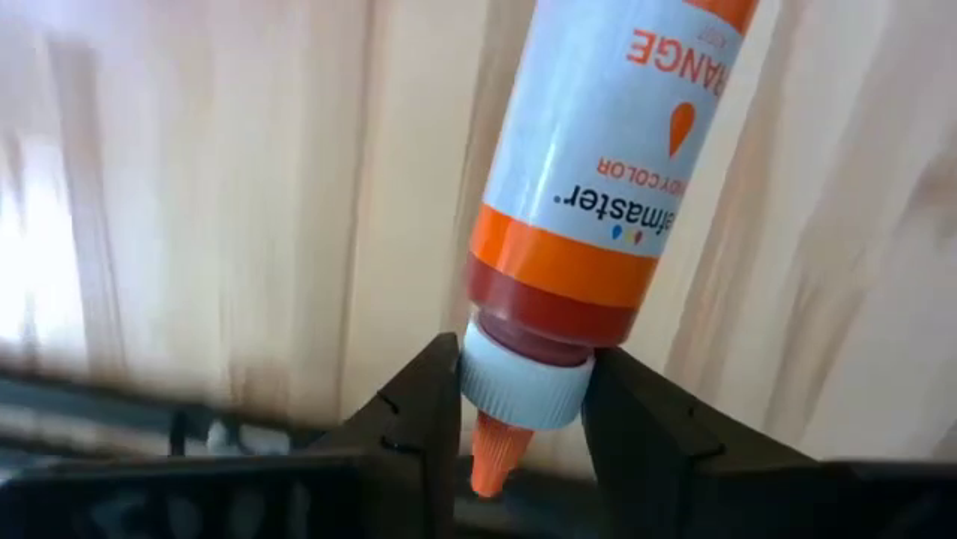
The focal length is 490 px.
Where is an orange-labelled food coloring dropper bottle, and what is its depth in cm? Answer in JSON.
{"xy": [625, 59], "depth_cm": 7.6}
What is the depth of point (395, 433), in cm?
6.3
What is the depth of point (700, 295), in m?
0.260
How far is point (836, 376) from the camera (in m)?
0.269
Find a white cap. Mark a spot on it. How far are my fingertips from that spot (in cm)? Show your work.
Where the fingertips would meet: pixel (527, 358), depth ~ 11.0 cm
White cap: pixel (527, 391), depth ~ 8.8 cm
Ahead = object depth - fingertip depth = 8.8 - 11.0 = -2.2 cm
Right of the fingertips ~ -0.2 cm
Down from the fingertips ~ 0.2 cm
Total distance = sqrt(ahead**2 + right**2 + down**2) = sqrt((-2.2)**2 + (-0.2)**2 + 0.2**2) = 2.2 cm
